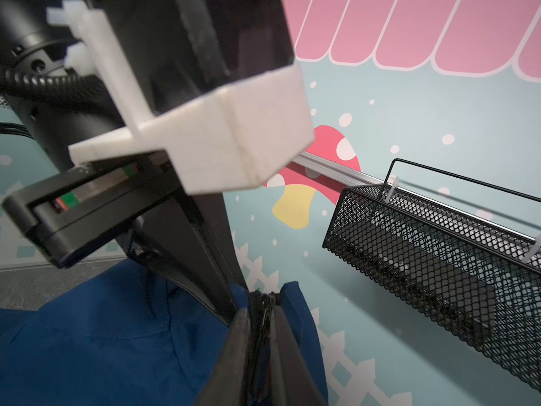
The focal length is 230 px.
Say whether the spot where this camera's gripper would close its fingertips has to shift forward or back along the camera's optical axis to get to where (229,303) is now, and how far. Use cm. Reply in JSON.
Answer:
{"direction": "forward", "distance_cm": 2.4}

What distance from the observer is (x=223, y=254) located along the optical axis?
0.120 metres

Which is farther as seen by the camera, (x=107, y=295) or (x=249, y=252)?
(x=249, y=252)

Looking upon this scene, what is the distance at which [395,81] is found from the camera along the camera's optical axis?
43.4 centimetres

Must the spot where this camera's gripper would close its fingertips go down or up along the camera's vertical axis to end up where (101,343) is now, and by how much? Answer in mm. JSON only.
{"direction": "down", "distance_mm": 36}

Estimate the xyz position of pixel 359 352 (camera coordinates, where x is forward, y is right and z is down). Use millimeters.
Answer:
(443, 167, 262)

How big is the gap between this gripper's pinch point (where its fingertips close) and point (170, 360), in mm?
99

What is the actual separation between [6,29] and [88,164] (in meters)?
0.079

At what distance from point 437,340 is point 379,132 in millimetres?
342

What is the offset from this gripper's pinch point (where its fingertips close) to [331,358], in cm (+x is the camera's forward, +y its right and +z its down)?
(37.7, 12.6, 24.4)

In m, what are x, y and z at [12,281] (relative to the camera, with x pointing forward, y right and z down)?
(0.425, -0.505, 0.143)

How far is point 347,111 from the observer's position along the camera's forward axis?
19.18 inches

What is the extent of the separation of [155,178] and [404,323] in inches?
18.10

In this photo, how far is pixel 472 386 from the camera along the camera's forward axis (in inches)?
13.64

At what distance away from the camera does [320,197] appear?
0.514m

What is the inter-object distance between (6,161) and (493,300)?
0.782 meters

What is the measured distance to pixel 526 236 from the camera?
0.954 ft

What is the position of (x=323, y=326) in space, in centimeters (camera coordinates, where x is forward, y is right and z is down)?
(48.9, 11.0, 24.1)

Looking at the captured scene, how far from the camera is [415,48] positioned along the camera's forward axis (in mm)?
417

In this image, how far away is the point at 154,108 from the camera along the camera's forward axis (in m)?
0.056

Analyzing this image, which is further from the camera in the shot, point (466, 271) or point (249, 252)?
point (249, 252)

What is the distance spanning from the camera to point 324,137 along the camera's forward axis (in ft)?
1.696

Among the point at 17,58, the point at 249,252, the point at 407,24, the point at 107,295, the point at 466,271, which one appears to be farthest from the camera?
the point at 249,252

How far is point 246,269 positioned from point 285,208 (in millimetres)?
201

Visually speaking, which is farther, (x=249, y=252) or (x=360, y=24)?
(x=249, y=252)

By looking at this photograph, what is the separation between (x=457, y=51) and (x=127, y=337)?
0.562m

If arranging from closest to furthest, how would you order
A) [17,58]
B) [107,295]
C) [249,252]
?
[17,58] → [107,295] → [249,252]
